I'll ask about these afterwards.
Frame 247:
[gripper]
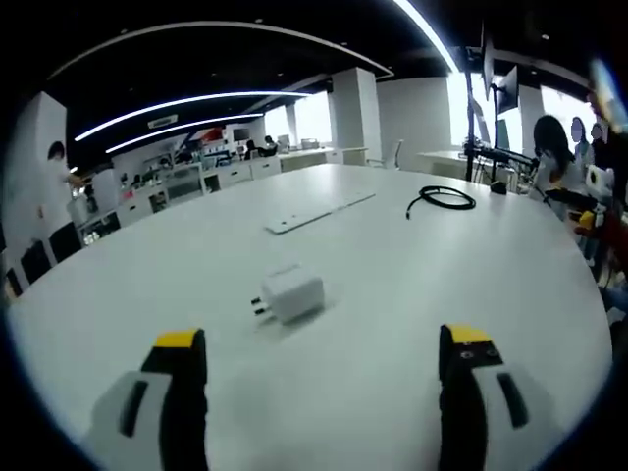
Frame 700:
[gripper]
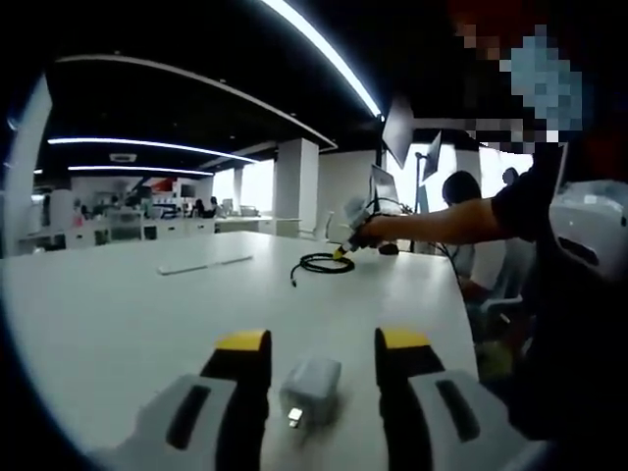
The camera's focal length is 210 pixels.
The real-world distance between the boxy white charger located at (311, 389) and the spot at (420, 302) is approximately 28.5 centimetres.
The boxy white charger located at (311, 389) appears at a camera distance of 10.9 centimetres.
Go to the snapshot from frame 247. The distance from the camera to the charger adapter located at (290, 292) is 16.2 centimetres.
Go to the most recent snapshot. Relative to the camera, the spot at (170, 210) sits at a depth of 530.8 centimetres.
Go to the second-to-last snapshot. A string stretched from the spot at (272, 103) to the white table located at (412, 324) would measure 744.6 centimetres.
